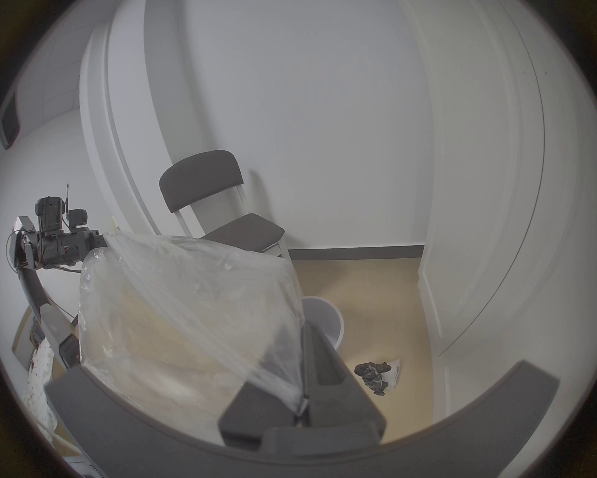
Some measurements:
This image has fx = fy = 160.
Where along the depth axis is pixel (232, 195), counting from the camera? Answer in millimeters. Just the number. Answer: 973
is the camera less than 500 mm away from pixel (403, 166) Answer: No
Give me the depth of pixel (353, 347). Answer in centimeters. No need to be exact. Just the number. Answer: 55
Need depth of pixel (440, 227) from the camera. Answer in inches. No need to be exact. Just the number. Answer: 16
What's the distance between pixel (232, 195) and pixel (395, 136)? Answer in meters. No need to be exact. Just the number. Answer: 0.96
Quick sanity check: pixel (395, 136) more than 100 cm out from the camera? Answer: No
